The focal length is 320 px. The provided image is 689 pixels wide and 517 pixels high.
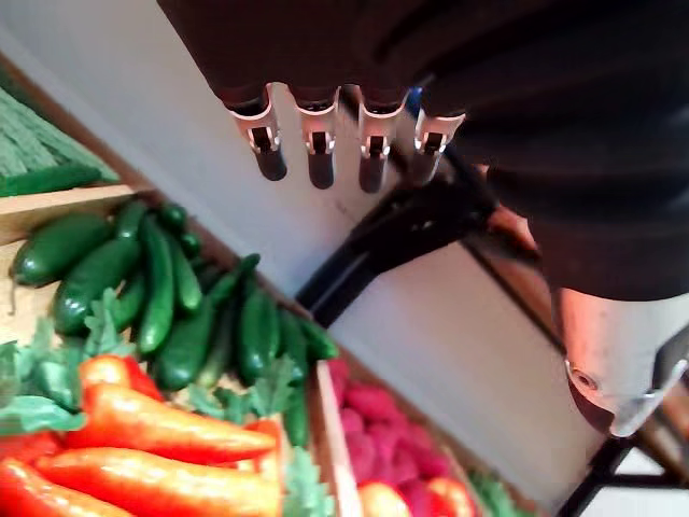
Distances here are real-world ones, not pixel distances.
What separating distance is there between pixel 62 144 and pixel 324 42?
549 mm

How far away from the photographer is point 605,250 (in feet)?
0.371

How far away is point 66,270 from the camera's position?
326 mm

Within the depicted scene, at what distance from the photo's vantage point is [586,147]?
60mm

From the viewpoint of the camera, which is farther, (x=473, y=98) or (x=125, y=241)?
(x=125, y=241)

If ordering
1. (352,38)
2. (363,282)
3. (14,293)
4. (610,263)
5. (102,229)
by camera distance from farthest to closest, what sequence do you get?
(363,282)
(102,229)
(14,293)
(610,263)
(352,38)

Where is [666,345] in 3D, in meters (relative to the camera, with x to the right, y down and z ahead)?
(0.139, 0.034, 0.144)

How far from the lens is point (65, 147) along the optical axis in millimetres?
439

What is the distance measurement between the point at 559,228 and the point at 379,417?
0.493 metres

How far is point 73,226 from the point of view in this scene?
352 mm

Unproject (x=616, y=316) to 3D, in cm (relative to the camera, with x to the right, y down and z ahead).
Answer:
(11.0, 2.0, 13.7)

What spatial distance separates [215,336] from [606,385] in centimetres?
38.3

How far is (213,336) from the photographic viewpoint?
40.4 cm

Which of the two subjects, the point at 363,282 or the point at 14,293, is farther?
the point at 363,282

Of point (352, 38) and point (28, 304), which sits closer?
point (352, 38)

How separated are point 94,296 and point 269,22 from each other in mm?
352

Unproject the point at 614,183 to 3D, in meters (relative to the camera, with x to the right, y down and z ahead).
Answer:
(0.068, -0.022, 0.086)

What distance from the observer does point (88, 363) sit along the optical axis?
225mm

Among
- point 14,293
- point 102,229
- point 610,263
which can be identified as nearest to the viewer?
point 610,263

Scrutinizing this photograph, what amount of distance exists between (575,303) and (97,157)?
0.615 m

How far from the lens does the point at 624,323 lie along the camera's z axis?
139mm

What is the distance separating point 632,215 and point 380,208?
68.2cm

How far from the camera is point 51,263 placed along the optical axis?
12.10 inches
